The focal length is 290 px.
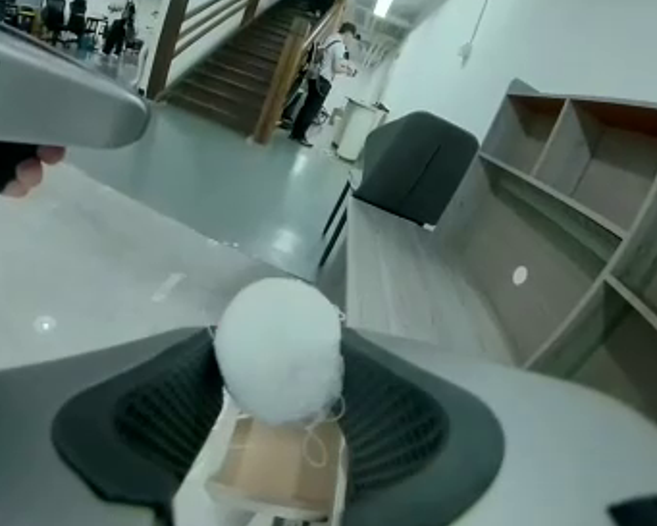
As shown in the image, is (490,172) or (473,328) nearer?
(473,328)

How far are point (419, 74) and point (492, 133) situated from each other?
2185 millimetres

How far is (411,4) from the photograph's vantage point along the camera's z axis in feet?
10.464

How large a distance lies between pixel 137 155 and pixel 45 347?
1.303 meters

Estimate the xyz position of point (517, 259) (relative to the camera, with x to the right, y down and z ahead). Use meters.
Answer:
(0.517, 0.010, 0.754)

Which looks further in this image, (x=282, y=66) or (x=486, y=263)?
(x=282, y=66)

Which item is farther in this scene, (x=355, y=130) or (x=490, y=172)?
(x=355, y=130)

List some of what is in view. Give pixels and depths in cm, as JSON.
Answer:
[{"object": "small white ball", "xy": [282, 351], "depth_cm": 8.9}]

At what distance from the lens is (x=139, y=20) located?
351.2cm

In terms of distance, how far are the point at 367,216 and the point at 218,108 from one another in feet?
8.584

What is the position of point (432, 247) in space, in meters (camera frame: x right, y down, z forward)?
(0.346, -0.043, 0.964)

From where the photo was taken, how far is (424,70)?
2.266 meters

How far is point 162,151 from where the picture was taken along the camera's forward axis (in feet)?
5.556

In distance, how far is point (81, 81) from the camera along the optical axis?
0.062m

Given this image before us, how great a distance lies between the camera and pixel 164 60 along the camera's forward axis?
222.7 cm

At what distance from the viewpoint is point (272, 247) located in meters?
1.368

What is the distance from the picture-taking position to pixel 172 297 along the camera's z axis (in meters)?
1.191

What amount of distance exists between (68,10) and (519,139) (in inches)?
294.69
